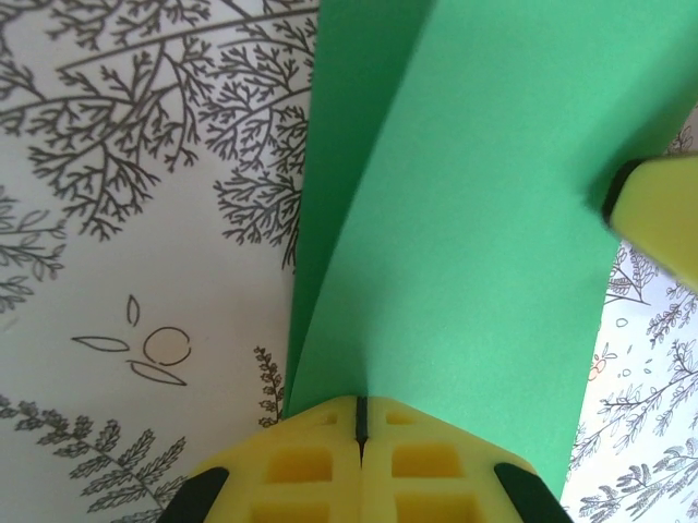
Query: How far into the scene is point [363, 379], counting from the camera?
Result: 88 mm
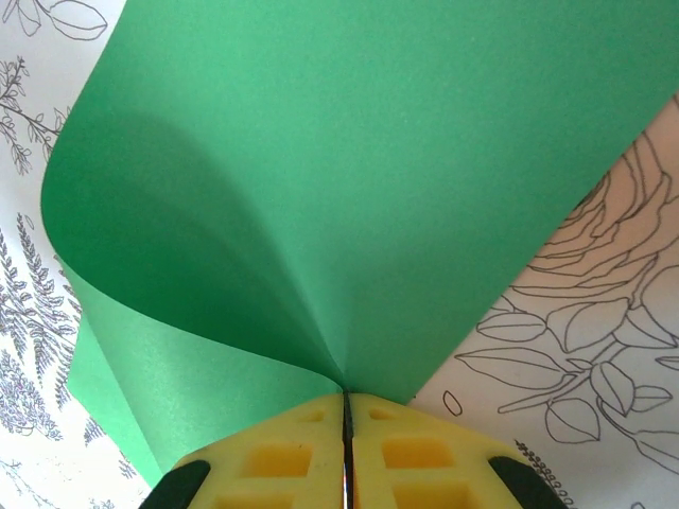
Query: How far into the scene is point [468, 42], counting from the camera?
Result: 61 mm
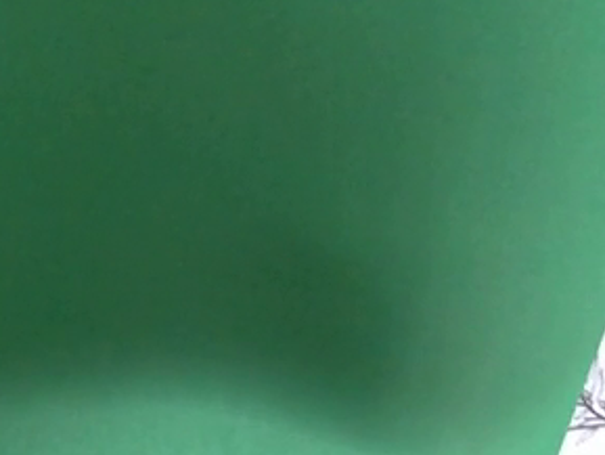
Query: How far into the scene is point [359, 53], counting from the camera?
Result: 92 mm
